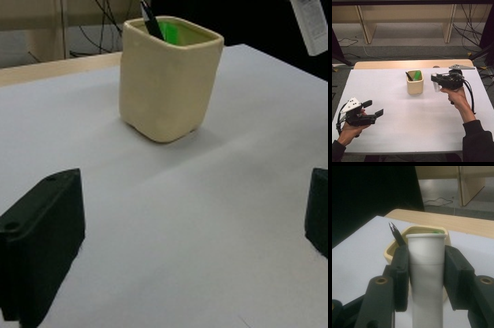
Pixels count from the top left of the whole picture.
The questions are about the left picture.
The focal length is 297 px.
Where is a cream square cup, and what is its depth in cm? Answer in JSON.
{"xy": [170, 78], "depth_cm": 27.4}
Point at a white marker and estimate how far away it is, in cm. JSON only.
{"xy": [312, 25], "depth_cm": 27.3}
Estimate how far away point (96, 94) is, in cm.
39.4
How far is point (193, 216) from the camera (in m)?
0.258
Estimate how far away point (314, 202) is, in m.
0.092
